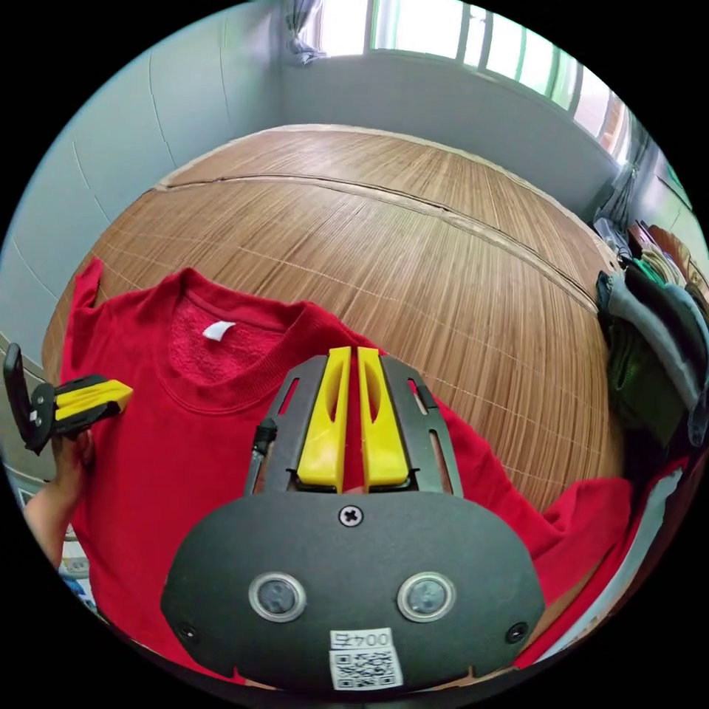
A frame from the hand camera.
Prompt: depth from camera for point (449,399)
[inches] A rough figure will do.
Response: 7

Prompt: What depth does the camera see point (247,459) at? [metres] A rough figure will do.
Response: 0.13

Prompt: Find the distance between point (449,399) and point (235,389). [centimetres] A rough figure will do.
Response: 18

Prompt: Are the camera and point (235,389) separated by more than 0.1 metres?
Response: yes

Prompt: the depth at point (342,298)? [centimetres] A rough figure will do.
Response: 19

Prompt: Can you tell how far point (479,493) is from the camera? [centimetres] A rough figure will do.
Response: 13

